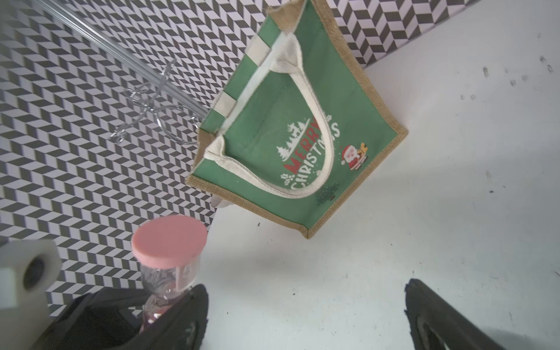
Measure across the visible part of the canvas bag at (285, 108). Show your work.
Real size ~ 32.3 cm
Edge pixels: (231, 77), (380, 163)
Size in pixels = sqrt((380 - 231)**2 + (163 - 77)**2) = 172 px
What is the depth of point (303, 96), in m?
0.221
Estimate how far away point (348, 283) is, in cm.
29.2
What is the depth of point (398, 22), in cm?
41.1
